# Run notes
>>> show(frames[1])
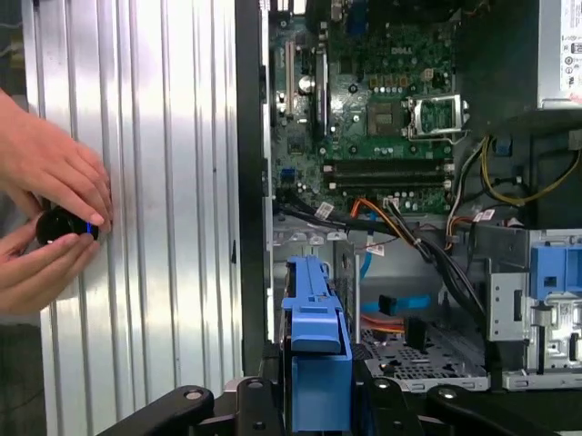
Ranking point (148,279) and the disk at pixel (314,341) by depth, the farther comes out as point (148,279).
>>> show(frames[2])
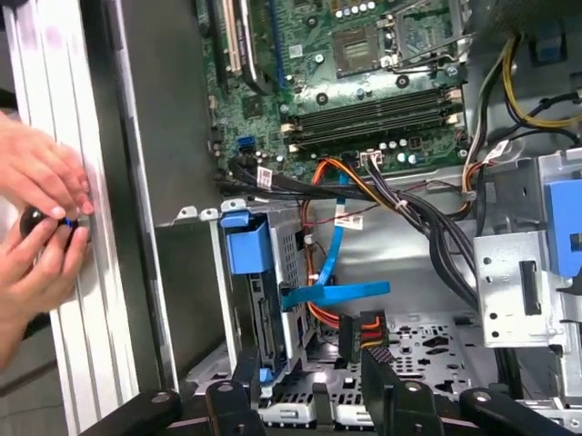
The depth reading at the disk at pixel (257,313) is 24cm.
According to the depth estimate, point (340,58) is 34cm from the camera.
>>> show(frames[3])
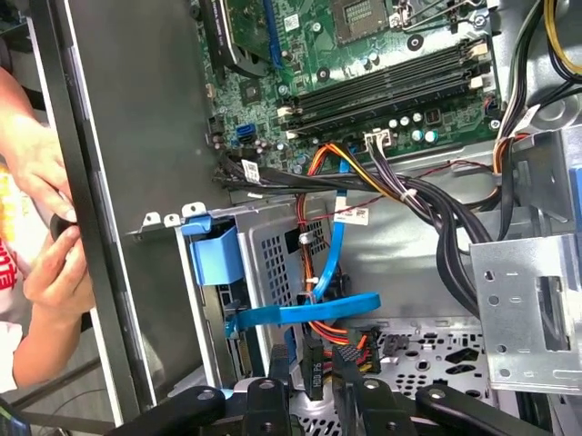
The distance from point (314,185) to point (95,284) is 16cm.
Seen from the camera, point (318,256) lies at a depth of 29cm.
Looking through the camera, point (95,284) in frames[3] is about 23cm away.
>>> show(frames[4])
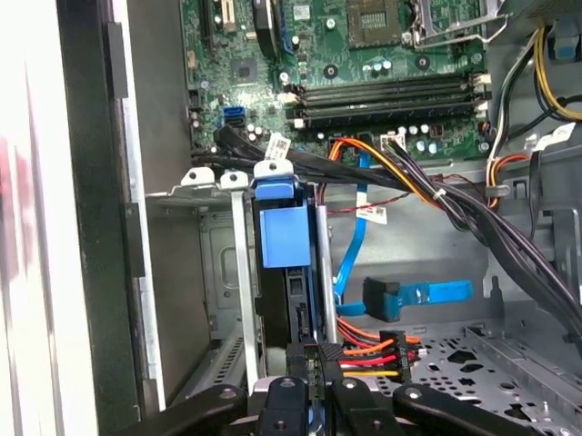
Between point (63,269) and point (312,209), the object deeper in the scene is point (63,269).
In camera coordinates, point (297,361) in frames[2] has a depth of 27cm.
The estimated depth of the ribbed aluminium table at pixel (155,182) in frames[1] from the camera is 46cm.
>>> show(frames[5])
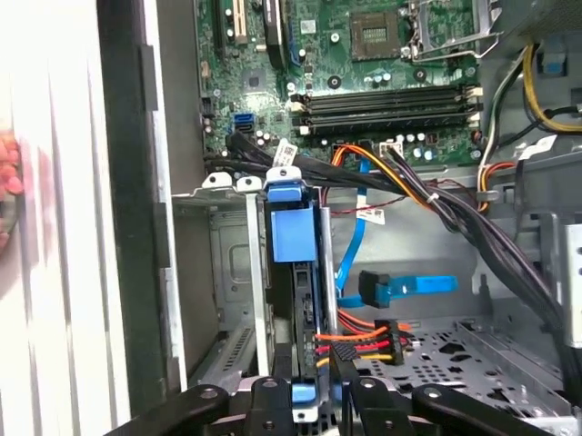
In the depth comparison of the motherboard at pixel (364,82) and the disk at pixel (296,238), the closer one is the disk.
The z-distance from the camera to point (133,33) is 17cm.
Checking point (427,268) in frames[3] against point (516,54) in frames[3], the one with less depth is point (516,54) in frames[3].
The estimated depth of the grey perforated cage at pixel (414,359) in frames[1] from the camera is 38cm.
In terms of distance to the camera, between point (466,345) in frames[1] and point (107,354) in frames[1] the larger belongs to point (107,354) in frames[1].
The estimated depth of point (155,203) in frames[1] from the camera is 47cm.
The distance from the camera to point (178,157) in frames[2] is 29cm.
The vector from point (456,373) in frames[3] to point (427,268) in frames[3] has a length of 9cm.
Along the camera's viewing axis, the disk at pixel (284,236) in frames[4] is 16cm out.
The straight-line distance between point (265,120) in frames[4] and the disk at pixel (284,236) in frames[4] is 17cm.
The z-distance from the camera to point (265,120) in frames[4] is 30cm.
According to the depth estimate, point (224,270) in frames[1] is 47cm from the camera.
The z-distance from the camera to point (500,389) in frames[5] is 22cm.
